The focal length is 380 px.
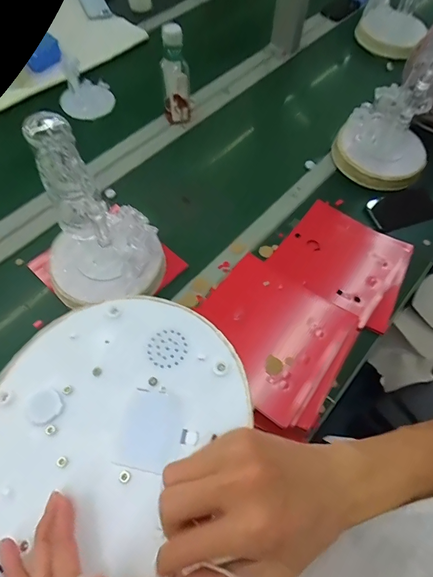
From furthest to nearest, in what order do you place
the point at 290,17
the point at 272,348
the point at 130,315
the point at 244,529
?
the point at 290,17
the point at 272,348
the point at 130,315
the point at 244,529

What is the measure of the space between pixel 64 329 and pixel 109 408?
0.278ft

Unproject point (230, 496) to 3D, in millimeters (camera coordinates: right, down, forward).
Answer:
(8, 114, 203)

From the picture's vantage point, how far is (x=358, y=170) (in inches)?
34.37

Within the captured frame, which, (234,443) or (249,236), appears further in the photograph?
(249,236)

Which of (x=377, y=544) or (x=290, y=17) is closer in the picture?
(x=377, y=544)

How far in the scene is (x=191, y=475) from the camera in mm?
222

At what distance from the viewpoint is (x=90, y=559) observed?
236 mm

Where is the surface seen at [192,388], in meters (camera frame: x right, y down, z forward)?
(-0.018, 0.079, 0.293)

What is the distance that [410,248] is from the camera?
77.7 centimetres

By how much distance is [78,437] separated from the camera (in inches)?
11.24

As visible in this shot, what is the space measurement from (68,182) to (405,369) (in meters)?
0.75

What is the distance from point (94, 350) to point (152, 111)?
44.19 inches

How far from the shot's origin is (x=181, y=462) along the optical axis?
23.4 centimetres

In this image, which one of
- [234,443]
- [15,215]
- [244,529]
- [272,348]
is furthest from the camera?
[15,215]

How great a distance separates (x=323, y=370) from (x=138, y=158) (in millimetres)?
774

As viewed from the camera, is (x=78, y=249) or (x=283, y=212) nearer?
(x=78, y=249)

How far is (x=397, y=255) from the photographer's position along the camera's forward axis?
769mm

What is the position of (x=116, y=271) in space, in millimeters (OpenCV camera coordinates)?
(-183, -31, 687)

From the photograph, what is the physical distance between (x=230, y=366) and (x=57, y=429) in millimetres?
142

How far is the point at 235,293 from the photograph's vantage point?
66.0 cm

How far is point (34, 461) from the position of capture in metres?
0.28

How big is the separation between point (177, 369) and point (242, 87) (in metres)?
1.30
